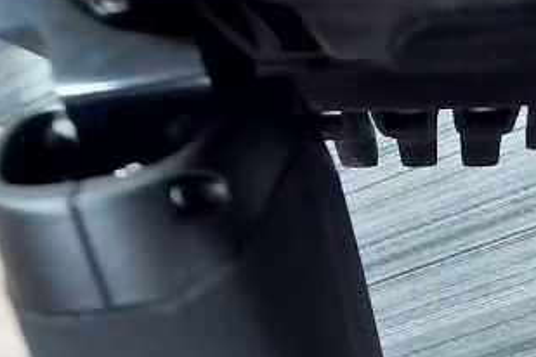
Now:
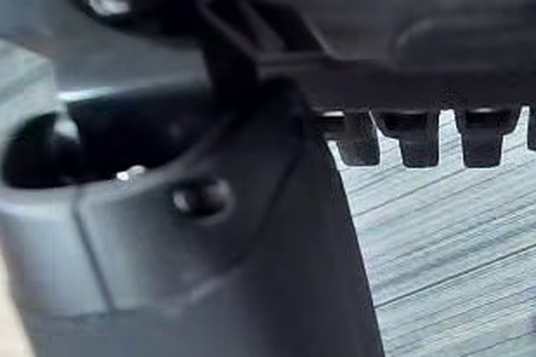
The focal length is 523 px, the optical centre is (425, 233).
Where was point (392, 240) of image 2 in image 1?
hidden
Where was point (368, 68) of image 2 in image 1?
on the gripper
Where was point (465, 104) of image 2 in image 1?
on the gripper
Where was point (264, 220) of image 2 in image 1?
on the gripper
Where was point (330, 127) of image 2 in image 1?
on the gripper
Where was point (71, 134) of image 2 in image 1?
on the gripper
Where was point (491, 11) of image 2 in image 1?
on the gripper
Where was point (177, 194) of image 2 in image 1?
on the gripper
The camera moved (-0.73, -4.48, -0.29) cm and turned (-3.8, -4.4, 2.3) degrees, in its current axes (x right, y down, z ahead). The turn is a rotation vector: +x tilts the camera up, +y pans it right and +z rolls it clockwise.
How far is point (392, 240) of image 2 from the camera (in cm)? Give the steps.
Same point in image 1: hidden, so can't triangulate
Depth: about 63.0 cm
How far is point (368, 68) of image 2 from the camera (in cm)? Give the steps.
Same point in image 1: it moves with the camera, so can't triangulate
Depth: about 6.0 cm
